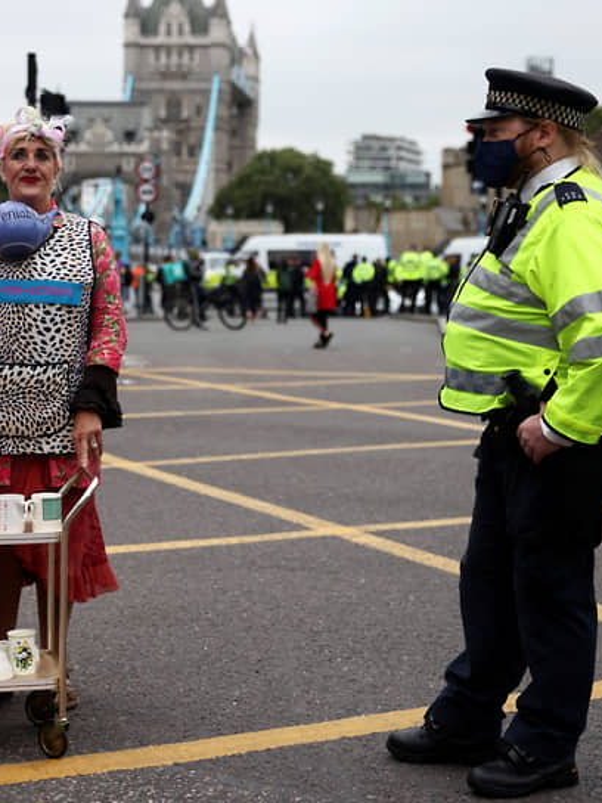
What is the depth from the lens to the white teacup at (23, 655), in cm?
393.9
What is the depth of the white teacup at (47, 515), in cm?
387.3
